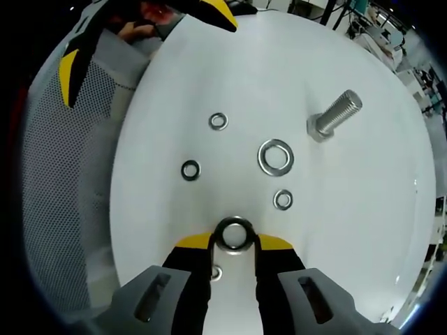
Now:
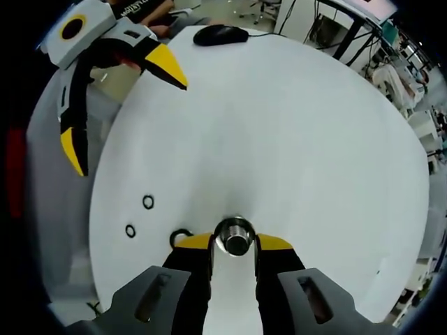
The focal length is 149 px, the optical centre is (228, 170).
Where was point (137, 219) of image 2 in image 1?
[203, 148]
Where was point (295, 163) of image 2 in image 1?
[334, 84]
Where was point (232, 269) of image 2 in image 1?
[330, 180]
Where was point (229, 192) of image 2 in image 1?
[301, 101]
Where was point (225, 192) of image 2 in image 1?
[297, 100]
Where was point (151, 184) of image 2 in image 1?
[217, 103]
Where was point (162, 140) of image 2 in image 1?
[218, 69]
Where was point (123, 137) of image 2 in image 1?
[163, 77]
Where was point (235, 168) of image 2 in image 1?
[297, 83]
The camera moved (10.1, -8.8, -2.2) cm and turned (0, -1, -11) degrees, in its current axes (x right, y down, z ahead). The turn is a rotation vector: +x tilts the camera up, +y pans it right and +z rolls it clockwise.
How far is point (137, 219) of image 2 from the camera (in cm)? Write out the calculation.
Match in image 1: (203, 148)
Lens distortion: too large to triangulate
Depth: about 15.9 cm
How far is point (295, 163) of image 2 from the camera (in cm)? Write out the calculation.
Match in image 1: (334, 84)
Lens distortion: too large to triangulate
Depth: about 17.1 cm
